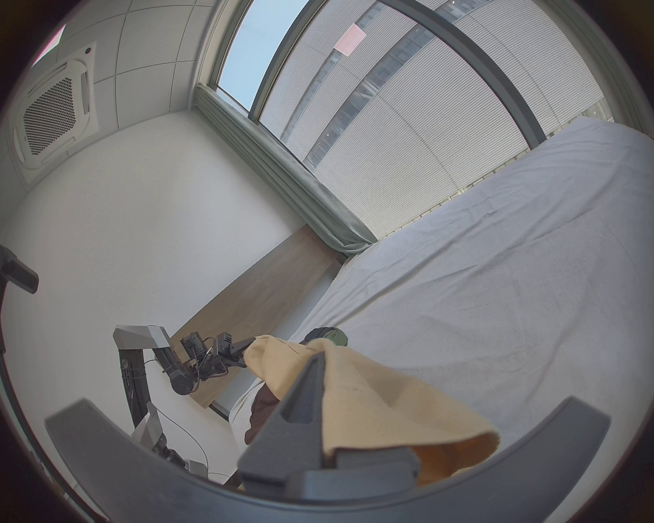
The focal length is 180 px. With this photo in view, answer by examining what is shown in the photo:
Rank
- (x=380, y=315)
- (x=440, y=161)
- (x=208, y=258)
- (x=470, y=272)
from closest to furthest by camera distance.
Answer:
(x=470, y=272) → (x=380, y=315) → (x=440, y=161) → (x=208, y=258)

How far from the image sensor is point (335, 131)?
1095 mm

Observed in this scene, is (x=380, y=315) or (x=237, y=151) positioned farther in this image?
(x=237, y=151)

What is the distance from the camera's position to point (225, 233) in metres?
1.150

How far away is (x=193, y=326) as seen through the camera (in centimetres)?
80.3

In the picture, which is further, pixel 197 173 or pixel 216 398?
pixel 197 173

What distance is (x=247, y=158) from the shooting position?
140.7cm

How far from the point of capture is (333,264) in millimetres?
1538

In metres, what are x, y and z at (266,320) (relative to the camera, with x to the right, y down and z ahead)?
(-0.379, 0.360, 1.026)

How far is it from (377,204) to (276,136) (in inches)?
42.83

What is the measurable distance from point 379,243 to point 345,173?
0.588 m

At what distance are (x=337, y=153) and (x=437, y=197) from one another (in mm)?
785

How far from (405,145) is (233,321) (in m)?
1.502

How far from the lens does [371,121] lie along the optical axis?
94.4 cm

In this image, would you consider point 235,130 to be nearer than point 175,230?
No

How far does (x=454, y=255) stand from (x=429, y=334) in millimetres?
296

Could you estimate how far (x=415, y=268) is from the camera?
24.88 inches

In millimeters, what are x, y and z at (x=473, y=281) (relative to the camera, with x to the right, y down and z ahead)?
(365, 49, 361)

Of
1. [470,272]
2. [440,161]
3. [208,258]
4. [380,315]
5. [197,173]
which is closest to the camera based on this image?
[470,272]

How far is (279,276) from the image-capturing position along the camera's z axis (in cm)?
119.7

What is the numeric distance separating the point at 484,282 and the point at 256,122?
6.637ft

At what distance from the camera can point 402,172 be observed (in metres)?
1.049

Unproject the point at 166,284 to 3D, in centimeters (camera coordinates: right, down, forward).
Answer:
(-96.4, 13.5, 82.2)
